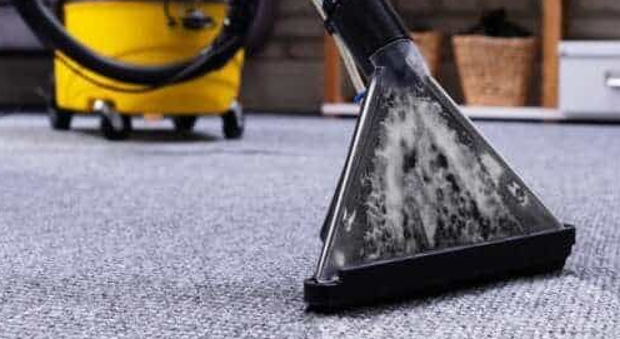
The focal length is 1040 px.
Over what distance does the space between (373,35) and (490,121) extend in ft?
7.12

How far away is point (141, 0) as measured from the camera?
1889 millimetres

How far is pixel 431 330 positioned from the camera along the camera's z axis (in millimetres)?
552

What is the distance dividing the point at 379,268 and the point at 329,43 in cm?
254

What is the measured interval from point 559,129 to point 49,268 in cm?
193

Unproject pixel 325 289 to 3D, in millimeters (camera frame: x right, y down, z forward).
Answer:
(8, 64, 567)

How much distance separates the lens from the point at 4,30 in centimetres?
283

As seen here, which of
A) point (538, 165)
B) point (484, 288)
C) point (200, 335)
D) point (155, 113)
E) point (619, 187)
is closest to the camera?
point (200, 335)

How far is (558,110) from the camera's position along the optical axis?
2722 millimetres

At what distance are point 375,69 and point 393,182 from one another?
78mm

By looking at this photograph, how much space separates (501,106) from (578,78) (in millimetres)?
209

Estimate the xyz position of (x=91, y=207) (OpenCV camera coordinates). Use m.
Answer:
(-0.21, 0.04, 1.01)

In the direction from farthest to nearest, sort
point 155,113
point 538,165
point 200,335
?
point 155,113
point 538,165
point 200,335

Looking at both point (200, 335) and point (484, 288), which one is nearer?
point (200, 335)

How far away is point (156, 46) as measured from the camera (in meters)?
1.91

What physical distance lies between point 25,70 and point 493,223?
314 centimetres

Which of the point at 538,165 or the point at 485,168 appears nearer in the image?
the point at 485,168

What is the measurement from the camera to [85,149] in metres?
1.70

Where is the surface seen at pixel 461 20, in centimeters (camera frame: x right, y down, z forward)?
(46, -45, 322)

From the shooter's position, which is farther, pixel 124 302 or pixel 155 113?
pixel 155 113

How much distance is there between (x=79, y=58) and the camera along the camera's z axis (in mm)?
1583

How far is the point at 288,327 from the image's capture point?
0.56 m

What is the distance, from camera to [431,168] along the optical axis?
64 cm
